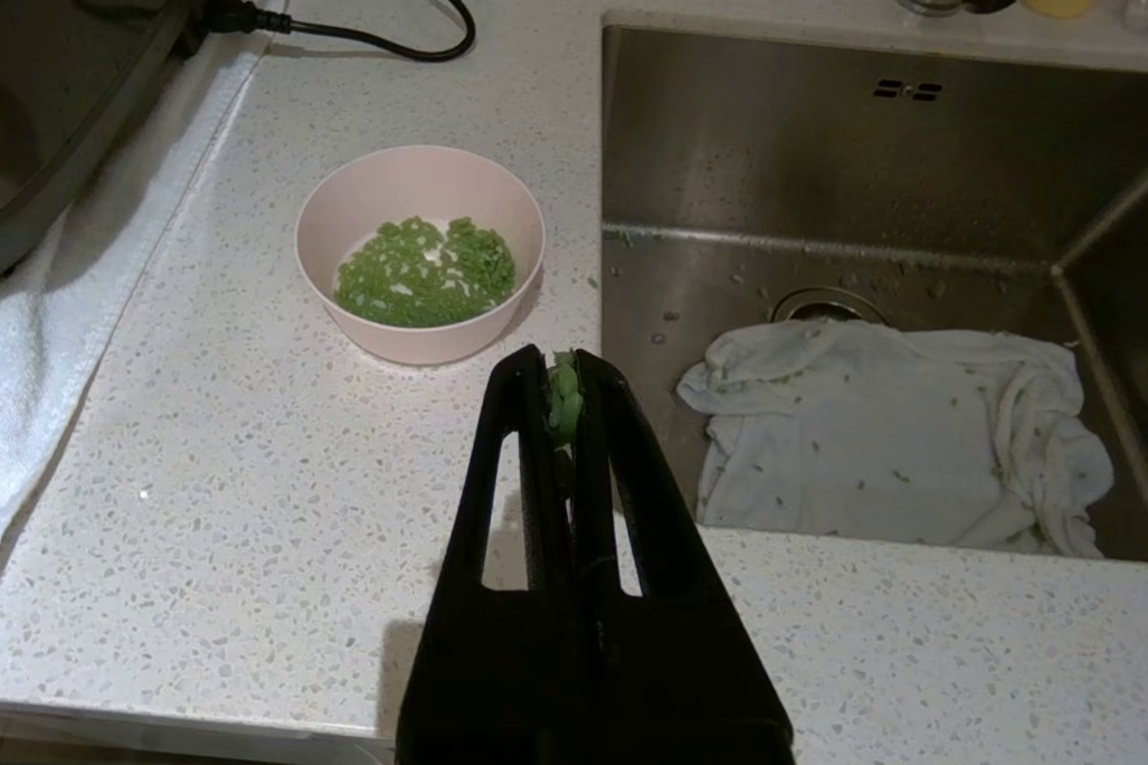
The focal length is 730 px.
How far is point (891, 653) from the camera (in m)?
0.283
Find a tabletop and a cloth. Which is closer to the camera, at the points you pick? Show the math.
Tabletop: pixel (218, 538), depth: about 30.0 cm
Cloth: pixel (899, 436), depth: about 55.1 cm
Comparison: 30.0 < 55.1
Answer: tabletop
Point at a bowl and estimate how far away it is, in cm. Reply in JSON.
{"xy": [420, 253], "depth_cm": 37.8}
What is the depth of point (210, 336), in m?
0.352
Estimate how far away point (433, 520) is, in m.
0.307
